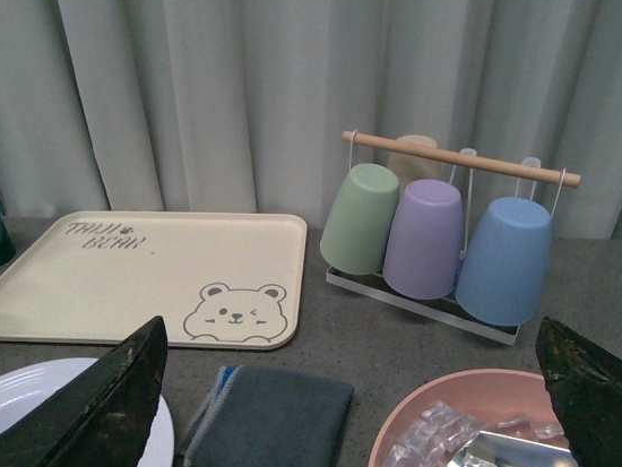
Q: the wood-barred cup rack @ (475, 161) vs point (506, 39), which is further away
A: Point (506, 39).
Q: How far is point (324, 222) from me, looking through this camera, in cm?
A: 68.0 centimeters.
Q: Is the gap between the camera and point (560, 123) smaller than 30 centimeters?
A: No.
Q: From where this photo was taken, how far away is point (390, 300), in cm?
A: 53.2 centimeters.
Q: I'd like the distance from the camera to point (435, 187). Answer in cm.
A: 44.2 centimeters.
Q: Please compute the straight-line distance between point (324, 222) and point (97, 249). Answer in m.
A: 0.328 meters.
